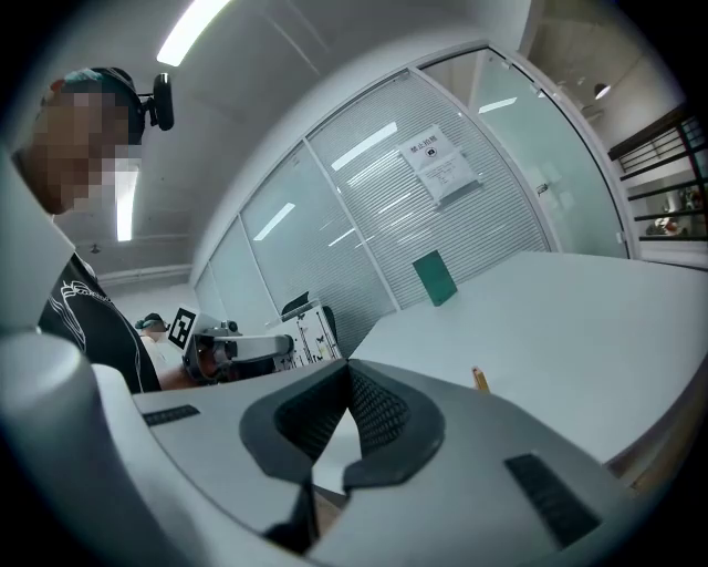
So how far away from us is pixel <267, 264> in this picture in metres? Reply in plain English.
=> Somewhere near 1.574 m.
Of pixel <346, 343> and pixel <230, 247>, which lies nearer to the camera? Reply in plain English.
=> Pixel <346, 343> sits closer.
What depth would a depth sensor at the camera report for pixel <499, 237> in metres? Reply in plain English.
=> Its depth is about 0.799 m.
If I'm looking through this camera, how far away is pixel <489, 381> in metres? Reply in plain English.
=> About 0.247 m.
How far does the camera sit from pixel <344, 220> in metres? Reply in plain English.
=> Roughly 1.186 m.
Pixel <470, 261> — depth in metres? Reply in plain English.
=> 0.893 m.
